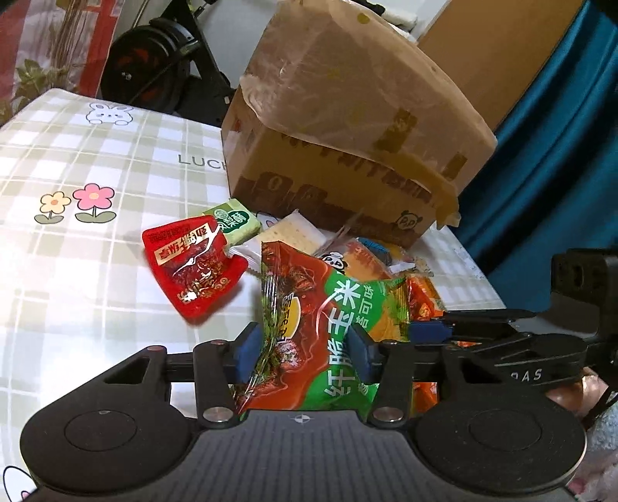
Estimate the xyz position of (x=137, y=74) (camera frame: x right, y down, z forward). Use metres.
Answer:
(-0.737, -0.828, 0.933)

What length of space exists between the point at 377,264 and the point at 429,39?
0.675 metres

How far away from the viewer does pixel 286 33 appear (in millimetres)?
225

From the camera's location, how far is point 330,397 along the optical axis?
141 millimetres

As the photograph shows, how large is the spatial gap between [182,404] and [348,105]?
0.272m

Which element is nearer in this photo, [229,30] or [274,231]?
[274,231]

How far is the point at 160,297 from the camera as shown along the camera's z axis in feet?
0.651

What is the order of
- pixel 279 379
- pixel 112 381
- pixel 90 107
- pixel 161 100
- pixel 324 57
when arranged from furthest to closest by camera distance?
pixel 161 100, pixel 90 107, pixel 324 57, pixel 279 379, pixel 112 381

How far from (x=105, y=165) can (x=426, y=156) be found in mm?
363

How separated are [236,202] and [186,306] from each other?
122 mm

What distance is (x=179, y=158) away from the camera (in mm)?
330

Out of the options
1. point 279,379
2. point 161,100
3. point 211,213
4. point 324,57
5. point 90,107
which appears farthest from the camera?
point 161,100

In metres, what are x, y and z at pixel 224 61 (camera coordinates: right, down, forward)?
(-0.408, -1.003, 1.173)

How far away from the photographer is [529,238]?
61.3 centimetres

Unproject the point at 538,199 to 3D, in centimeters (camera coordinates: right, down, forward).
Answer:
(60.2, -16.9, 58.6)

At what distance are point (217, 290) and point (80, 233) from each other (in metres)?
0.134

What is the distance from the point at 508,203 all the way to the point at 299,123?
70.4 centimetres

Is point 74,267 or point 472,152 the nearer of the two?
point 74,267

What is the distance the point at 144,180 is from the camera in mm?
274

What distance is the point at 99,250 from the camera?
0.646ft

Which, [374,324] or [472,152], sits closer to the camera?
[374,324]

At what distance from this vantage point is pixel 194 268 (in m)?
0.208

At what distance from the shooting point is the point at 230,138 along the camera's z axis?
35.3 cm
